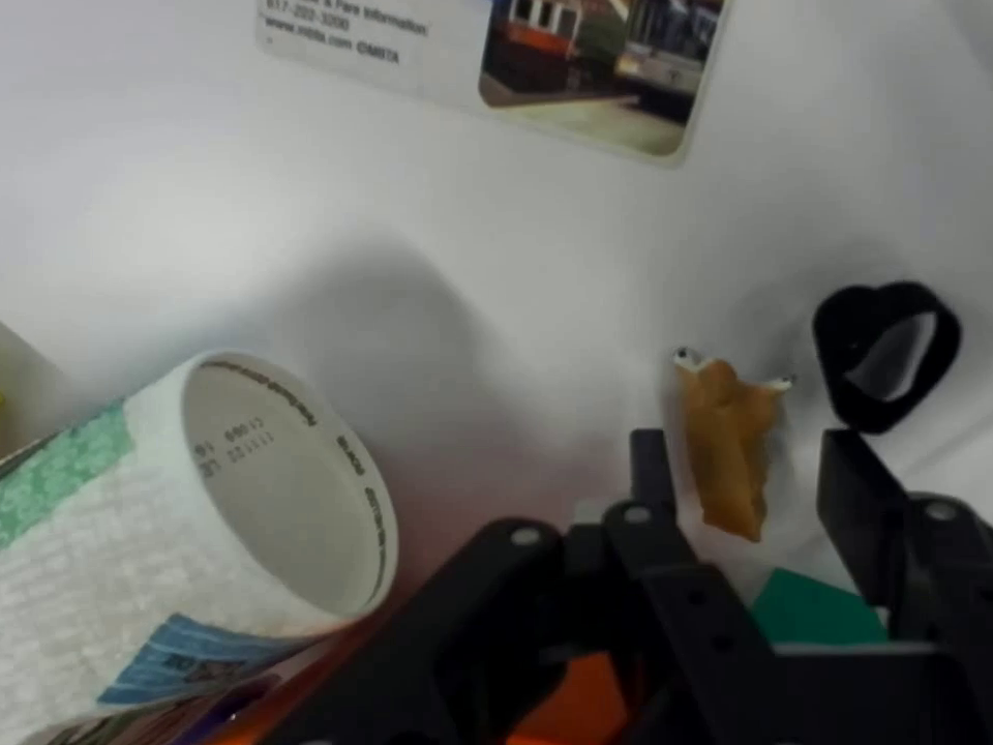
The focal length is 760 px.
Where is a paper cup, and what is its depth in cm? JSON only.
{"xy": [149, 527], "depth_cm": 12.7}
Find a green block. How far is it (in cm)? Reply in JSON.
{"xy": [816, 608], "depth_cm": 18.8}
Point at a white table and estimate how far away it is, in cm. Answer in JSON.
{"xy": [521, 259], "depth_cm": 16.4}
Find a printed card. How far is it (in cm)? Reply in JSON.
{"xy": [606, 61], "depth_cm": 14.7}
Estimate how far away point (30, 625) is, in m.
0.126
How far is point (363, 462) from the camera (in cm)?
18.2
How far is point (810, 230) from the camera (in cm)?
15.9
